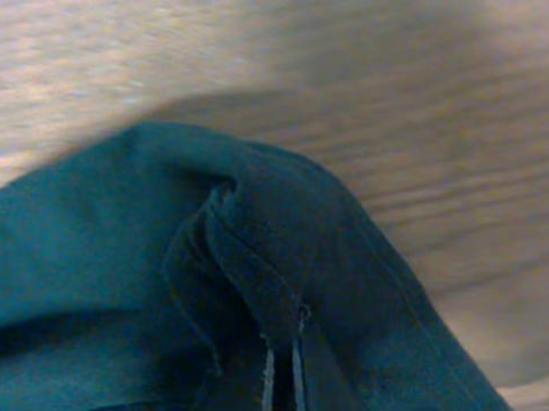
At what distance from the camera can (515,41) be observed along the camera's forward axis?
139 mm

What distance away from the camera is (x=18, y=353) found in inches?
5.15

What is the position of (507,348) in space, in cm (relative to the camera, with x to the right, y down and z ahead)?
(8.4, 5.2, 13.1)

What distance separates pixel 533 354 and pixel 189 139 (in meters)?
0.15

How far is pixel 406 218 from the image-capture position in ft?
0.44

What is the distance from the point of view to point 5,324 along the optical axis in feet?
0.43

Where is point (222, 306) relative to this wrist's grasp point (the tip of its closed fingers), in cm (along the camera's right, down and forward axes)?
(-2.1, 0.1, 3.5)

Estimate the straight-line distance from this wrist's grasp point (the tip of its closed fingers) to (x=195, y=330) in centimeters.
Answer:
4.8

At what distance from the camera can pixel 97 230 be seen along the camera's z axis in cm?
13.3

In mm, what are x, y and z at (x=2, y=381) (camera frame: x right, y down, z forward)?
(-93, 61, 129)

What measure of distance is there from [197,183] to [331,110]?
5.6 centimetres

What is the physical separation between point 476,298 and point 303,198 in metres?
0.07

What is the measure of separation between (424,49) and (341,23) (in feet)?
0.11

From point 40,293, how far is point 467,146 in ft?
0.53

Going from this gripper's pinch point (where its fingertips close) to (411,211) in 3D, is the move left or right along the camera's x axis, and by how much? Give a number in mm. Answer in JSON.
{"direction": "right", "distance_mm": 48}

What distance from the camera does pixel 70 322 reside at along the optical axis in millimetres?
131

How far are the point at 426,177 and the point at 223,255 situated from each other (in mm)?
79

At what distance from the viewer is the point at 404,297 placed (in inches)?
5.21

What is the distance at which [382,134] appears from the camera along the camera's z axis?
5.38 inches

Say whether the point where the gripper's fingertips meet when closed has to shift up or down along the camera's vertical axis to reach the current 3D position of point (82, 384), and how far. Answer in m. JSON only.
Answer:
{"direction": "down", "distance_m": 0.028}

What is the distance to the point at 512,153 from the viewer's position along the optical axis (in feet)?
0.45

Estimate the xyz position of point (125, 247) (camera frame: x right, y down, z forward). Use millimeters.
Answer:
(-53, 15, 132)
